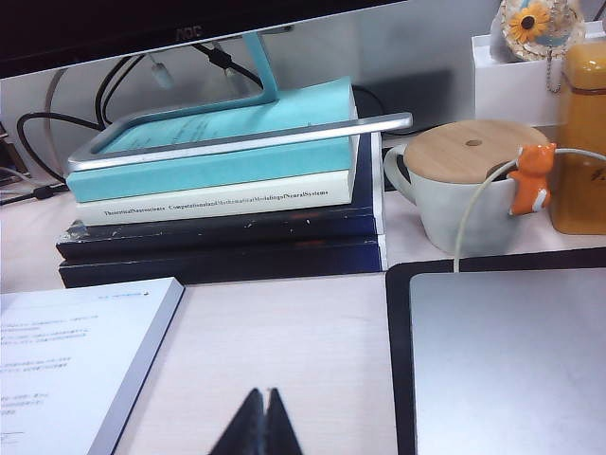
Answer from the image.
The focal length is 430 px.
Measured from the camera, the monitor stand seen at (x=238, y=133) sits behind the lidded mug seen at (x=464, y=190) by 9.8 cm.
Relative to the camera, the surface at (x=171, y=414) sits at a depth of 26.7 cm.
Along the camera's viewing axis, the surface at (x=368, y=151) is 42.9 cm out.
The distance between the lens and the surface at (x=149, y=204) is 38.3 cm.
